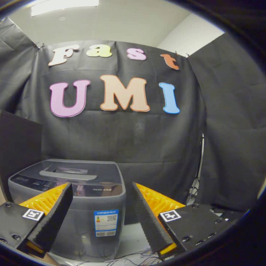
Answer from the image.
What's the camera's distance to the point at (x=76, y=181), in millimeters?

304 mm.

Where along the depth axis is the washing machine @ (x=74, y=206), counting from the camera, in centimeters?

21.4 cm.

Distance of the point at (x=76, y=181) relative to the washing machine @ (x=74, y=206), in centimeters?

10.4 cm.

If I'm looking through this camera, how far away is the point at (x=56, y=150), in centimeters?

67.3 cm.

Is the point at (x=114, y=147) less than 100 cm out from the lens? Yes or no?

Yes.

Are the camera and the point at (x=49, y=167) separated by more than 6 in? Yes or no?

Yes.

